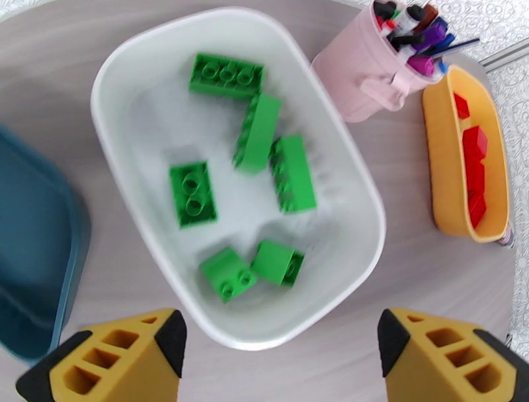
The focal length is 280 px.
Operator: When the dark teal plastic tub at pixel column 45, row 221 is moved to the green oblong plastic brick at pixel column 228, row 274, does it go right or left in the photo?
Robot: Right.
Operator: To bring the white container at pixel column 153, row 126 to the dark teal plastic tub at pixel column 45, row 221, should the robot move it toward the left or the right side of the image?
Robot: Left.
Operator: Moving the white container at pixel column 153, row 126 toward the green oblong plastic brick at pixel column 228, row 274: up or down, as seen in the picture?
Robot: Down.
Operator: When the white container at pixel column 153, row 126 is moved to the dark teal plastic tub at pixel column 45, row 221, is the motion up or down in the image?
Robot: Down.
